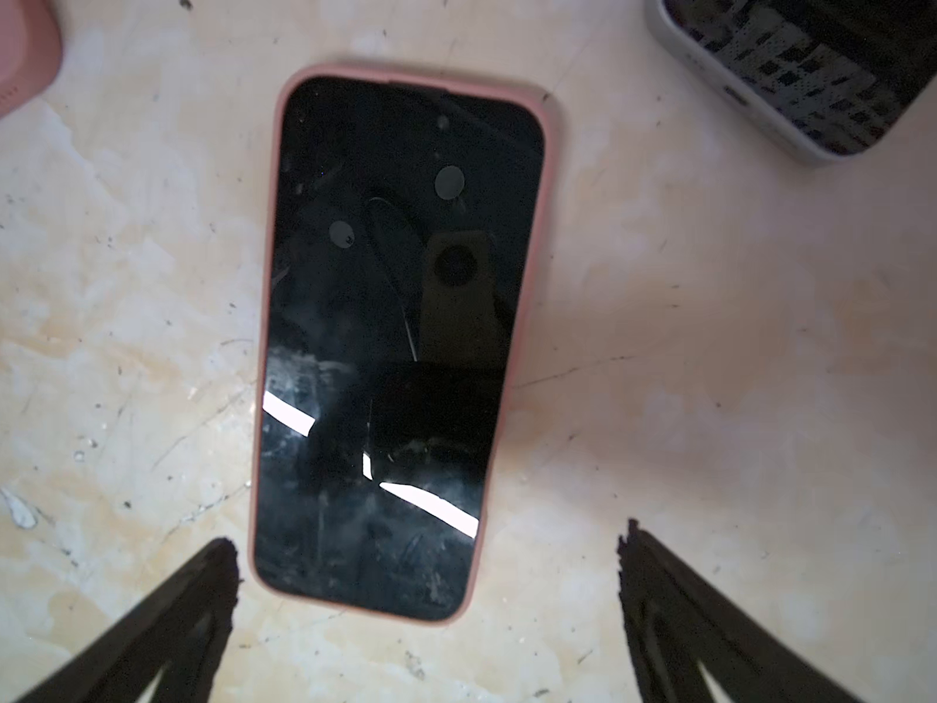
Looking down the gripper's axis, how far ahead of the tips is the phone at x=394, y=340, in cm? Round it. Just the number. 4
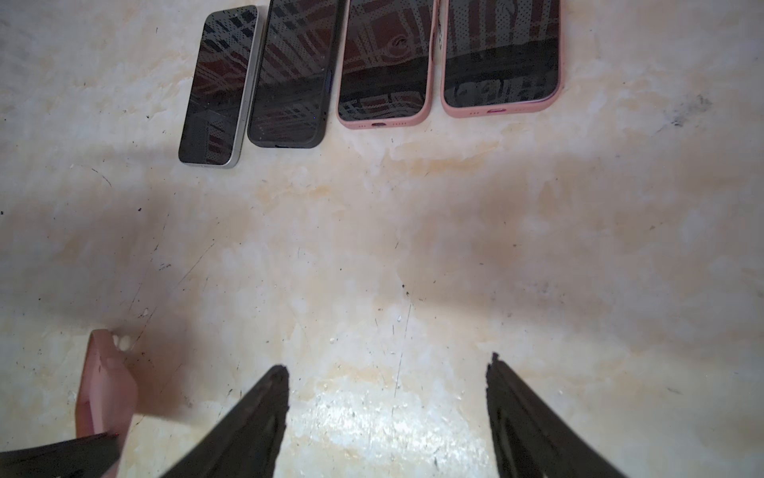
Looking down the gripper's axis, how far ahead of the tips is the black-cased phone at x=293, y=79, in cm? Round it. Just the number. 20
